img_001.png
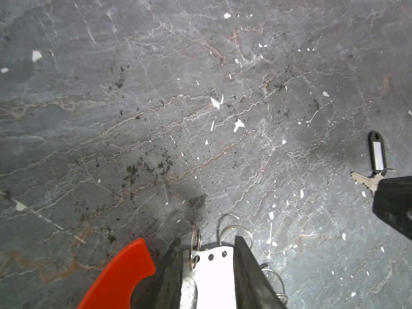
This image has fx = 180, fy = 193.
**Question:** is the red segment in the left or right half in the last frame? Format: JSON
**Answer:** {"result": "left"}

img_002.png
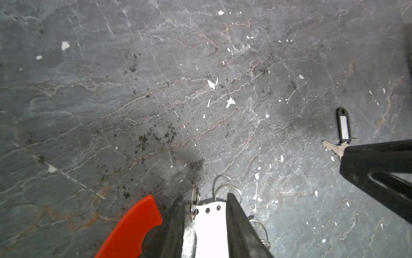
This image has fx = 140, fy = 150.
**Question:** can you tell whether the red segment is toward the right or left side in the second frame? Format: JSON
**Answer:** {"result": "left"}

